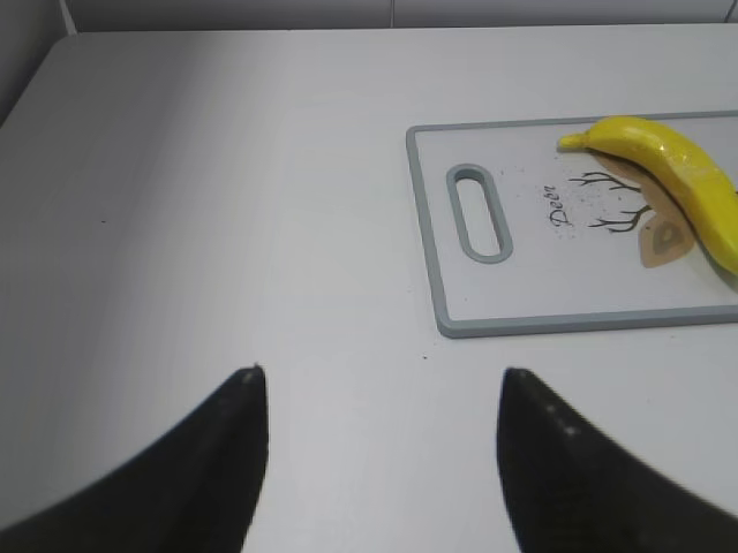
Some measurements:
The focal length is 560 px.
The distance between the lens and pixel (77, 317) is 40 centimeters.
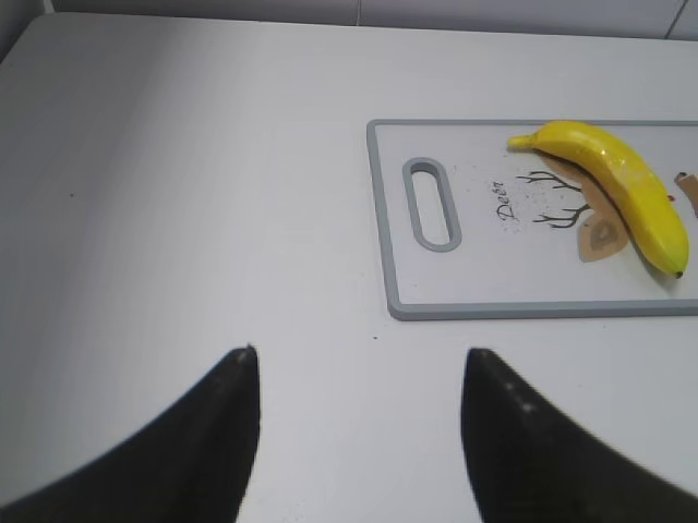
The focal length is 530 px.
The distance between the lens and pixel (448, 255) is 43 centimeters.
